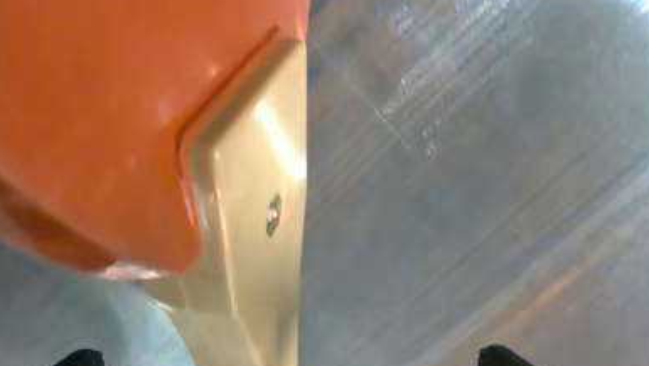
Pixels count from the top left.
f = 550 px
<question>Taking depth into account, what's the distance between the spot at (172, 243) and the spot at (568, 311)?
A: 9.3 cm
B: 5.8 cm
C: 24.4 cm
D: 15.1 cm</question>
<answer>D</answer>
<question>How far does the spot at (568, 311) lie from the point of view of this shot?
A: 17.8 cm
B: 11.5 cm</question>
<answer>A</answer>
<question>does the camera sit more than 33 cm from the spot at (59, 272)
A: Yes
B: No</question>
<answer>B</answer>
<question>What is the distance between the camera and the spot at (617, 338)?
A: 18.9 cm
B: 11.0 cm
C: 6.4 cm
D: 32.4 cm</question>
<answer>A</answer>
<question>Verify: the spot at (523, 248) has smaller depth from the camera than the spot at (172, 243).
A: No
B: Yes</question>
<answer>A</answer>
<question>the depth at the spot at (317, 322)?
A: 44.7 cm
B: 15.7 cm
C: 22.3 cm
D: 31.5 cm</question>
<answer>B</answer>
